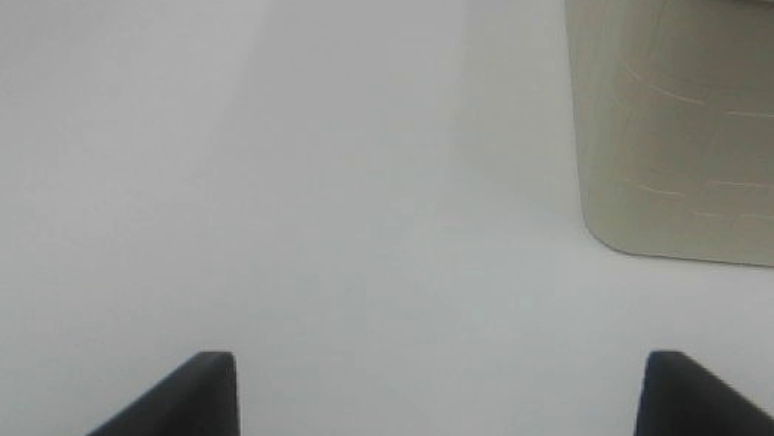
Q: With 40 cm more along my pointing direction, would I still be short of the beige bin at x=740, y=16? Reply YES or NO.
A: NO
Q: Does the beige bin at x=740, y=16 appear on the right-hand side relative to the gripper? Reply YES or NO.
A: YES
